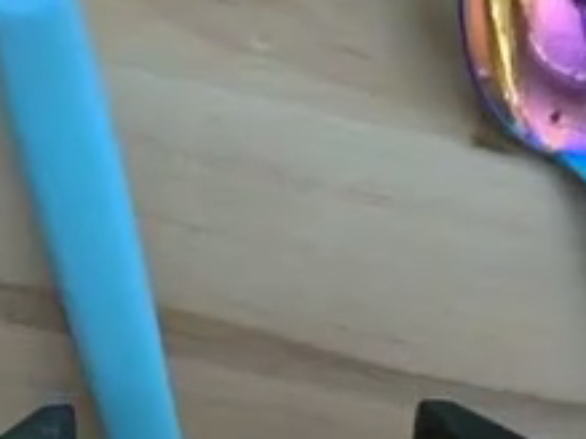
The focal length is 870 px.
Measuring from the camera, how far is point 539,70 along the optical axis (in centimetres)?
14.4

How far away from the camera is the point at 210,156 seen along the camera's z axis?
0.14m

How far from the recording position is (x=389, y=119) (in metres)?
0.15

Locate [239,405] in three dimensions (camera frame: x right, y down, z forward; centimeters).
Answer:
(-0.8, 2.9, 13.3)

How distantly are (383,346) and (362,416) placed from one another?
0.038 feet

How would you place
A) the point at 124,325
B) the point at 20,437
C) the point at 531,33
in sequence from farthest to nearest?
the point at 531,33, the point at 124,325, the point at 20,437

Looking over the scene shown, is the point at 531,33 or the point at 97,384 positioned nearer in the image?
the point at 97,384

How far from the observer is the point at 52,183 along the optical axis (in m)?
0.12

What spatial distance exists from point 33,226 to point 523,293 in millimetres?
79

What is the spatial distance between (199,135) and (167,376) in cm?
3.9

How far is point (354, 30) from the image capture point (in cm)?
15.0

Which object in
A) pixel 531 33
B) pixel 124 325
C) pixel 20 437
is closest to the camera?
pixel 20 437

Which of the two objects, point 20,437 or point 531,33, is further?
point 531,33

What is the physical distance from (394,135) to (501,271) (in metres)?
0.03

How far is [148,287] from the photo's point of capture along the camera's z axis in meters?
0.13

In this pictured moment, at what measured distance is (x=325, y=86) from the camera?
147 millimetres

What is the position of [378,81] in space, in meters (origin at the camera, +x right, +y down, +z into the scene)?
(0.013, -0.023, 0.149)

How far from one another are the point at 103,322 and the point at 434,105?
0.07 m

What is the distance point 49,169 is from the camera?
0.12 m

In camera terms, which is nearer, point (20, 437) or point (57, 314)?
point (20, 437)

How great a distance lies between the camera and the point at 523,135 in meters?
0.15

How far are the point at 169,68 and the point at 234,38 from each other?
12mm

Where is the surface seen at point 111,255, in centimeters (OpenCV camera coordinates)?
(-2.6, 0.5, 12.2)
